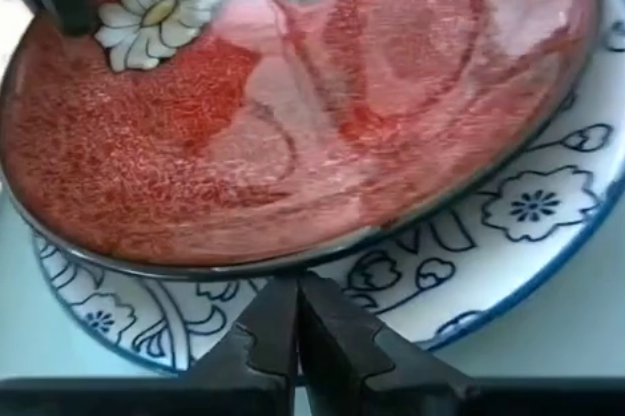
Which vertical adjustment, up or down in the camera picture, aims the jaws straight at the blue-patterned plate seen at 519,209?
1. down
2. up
2
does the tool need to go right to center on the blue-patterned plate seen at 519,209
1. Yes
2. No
1
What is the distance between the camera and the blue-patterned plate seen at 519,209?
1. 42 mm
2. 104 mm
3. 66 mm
2
